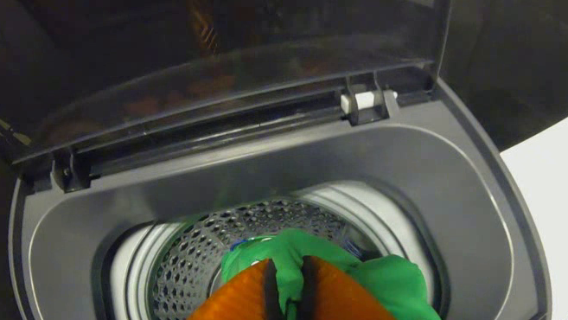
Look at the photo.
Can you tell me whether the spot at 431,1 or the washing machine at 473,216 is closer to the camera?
spot at 431,1
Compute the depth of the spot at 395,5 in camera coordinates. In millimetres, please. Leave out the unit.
140
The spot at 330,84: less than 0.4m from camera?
Yep
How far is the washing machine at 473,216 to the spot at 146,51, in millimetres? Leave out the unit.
238
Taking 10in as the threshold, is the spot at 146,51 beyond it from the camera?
Nope
